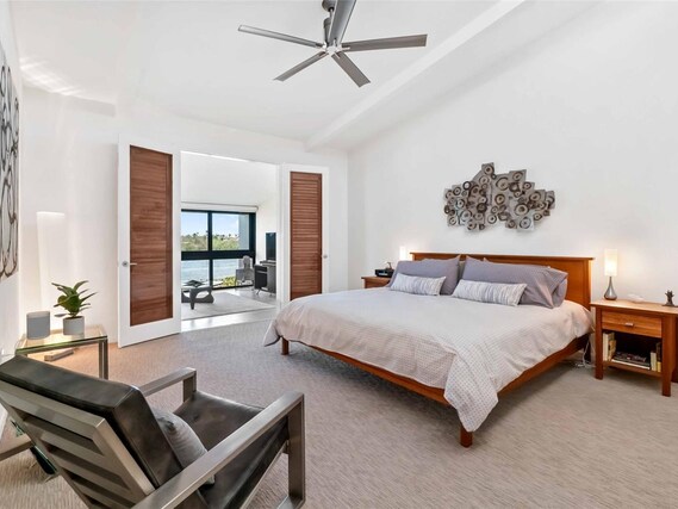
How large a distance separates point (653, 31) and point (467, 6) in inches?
62.4

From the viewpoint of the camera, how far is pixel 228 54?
3412 mm

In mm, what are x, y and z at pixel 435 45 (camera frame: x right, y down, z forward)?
(1008, -2177, 3667)

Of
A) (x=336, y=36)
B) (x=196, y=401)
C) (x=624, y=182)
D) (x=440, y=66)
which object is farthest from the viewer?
(x=440, y=66)

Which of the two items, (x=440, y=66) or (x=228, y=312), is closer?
(x=440, y=66)

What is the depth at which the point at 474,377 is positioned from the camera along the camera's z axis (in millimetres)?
1960

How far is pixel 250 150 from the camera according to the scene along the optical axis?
5.26 m

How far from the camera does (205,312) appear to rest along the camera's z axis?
18.7 feet

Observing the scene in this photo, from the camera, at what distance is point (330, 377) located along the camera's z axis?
3014mm

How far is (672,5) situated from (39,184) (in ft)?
20.0

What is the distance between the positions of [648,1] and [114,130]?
17.8ft

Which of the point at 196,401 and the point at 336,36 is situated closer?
the point at 196,401

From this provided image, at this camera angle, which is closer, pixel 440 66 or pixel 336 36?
pixel 336 36

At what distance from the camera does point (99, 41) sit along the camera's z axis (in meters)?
2.88

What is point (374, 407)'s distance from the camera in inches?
97.7

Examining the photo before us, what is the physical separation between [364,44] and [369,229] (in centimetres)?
339

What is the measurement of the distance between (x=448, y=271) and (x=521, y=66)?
2.39 metres

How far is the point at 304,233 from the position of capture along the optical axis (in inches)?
219

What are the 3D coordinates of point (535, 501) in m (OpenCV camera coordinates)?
(0.89, 1.11, 1.58)

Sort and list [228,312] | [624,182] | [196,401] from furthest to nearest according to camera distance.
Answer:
1. [228,312]
2. [624,182]
3. [196,401]

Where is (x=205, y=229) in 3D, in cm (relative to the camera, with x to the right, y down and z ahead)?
(-338, -63, 894)

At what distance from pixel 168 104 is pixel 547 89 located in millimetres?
4311

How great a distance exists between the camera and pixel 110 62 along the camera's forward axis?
321 centimetres
